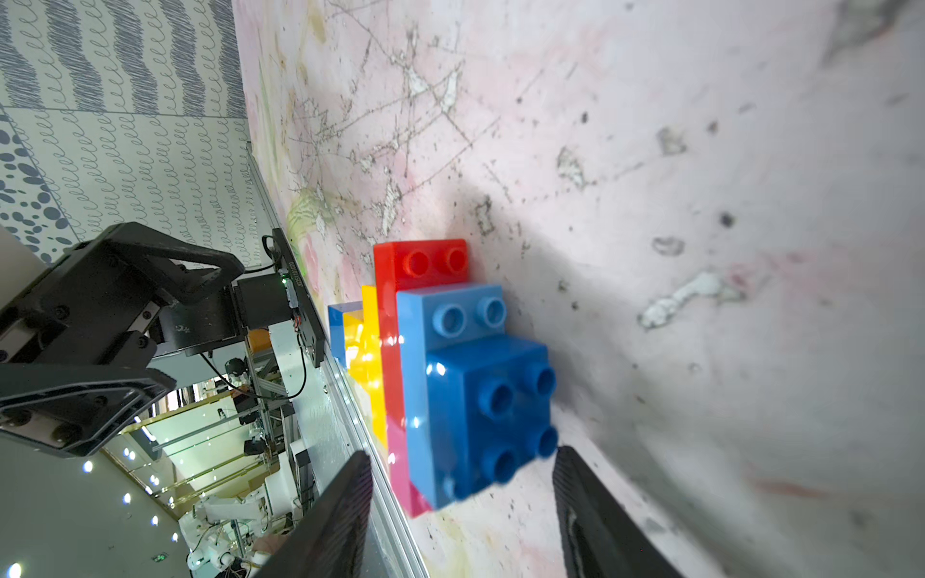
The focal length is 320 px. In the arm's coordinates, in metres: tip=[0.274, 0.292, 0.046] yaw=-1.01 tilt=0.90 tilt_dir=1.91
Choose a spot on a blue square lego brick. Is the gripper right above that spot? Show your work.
Blue square lego brick: at (493, 376)
Spot straight below the gripper: (460, 468)
Offset right in the picture ≈ 0.006 m
Offset up in the picture ≈ 0.028 m
Picture right, in the arm's axes = (cos(yaw), sin(yaw)) = (cos(-1.01), sin(-1.01)) = (0.532, -0.847)
Picture up, in the arm's axes = (-sin(yaw), cos(yaw)) = (0.847, 0.532)
Move = offset right × picture right + offset up × picture up = 0.006 × (0.532, -0.847) + 0.028 × (0.847, 0.532) = (0.027, 0.010) m
Target = tip + move = (0.274, 0.292) + (0.027, 0.010) = (0.301, 0.302) m
Distance to move = √(0.027² + 0.010²) = 0.029 m
Lined up (within 0.02 m)? 0.029 ≥ 0.02, so no
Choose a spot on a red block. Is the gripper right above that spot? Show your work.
Red block: at (412, 263)
Spot straight below the gripper: (460, 468)
Offset right in the picture ≈ -0.036 m
Offset up in the picture ≈ 0.048 m
Picture right, in the arm's axes = (cos(yaw), sin(yaw)) = (cos(-1.01), sin(-1.01)) = (0.532, -0.847)
Picture up, in the arm's axes = (-sin(yaw), cos(yaw)) = (0.847, 0.532)
Move = offset right × picture right + offset up × picture up = -0.036 × (0.532, -0.847) + 0.048 × (0.847, 0.532) = (0.022, 0.056) m
Target = tip + move = (0.274, 0.292) + (0.022, 0.056) = (0.296, 0.348) m
Distance to move = √(0.022² + 0.056²) = 0.060 m
Lined up (within 0.02 m)? 0.060 ≥ 0.02, so no
